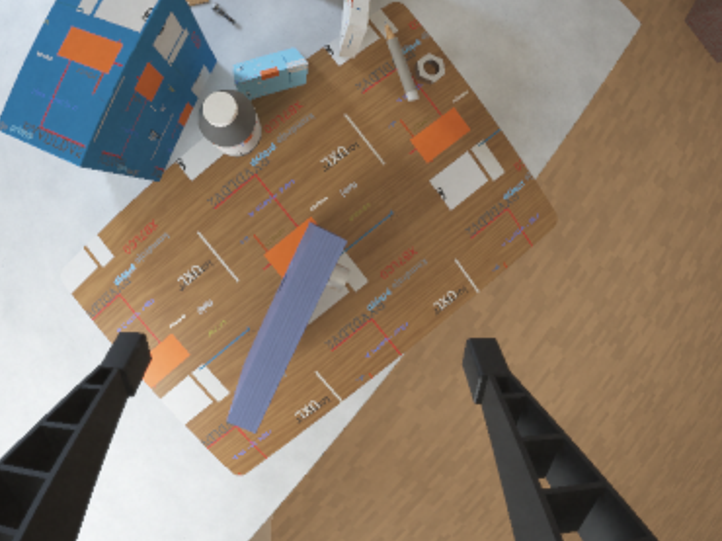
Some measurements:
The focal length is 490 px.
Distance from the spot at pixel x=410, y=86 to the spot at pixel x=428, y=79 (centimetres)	2.4
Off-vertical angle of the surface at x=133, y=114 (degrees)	0
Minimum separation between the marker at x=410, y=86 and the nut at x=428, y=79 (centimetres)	0.8
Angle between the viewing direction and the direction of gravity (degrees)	10
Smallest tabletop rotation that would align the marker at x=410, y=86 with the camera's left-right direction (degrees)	71
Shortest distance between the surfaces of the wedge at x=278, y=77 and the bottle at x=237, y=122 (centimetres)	1.0
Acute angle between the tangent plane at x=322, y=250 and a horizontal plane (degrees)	0
